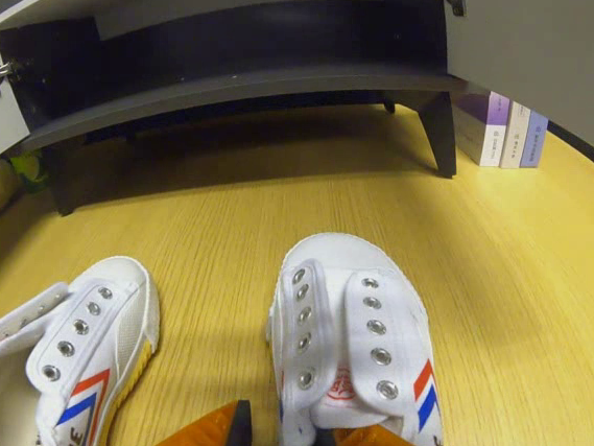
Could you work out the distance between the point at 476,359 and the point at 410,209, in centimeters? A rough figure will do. Between the point at 476,359 and the point at 410,209, the distance is 17 cm.
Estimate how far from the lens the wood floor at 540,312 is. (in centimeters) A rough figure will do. The camera is separated from the wood floor at 540,312 by 19 cm.
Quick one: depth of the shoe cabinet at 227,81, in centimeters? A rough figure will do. The z-distance from the camera to the shoe cabinet at 227,81 is 30 cm.
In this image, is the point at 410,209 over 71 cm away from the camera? no
